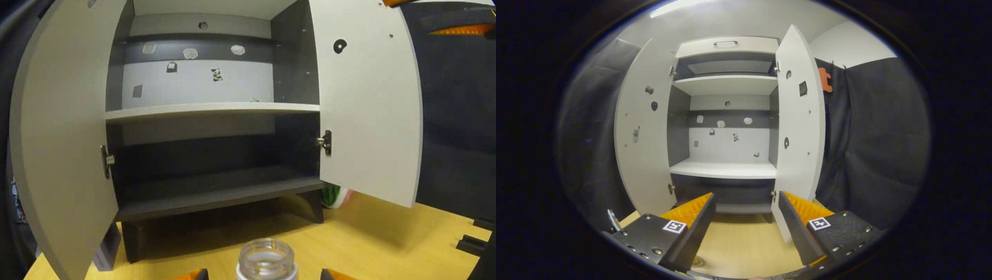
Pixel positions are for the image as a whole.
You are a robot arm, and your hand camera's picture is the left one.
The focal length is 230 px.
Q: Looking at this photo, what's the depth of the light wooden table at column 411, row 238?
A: Looking through the camera, the light wooden table at column 411, row 238 is about 41.6 cm away.
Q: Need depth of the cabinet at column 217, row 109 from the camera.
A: The distance from the camera to the cabinet at column 217, row 109 is 42.7 cm.
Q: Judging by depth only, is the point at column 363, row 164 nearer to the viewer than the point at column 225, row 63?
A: yes
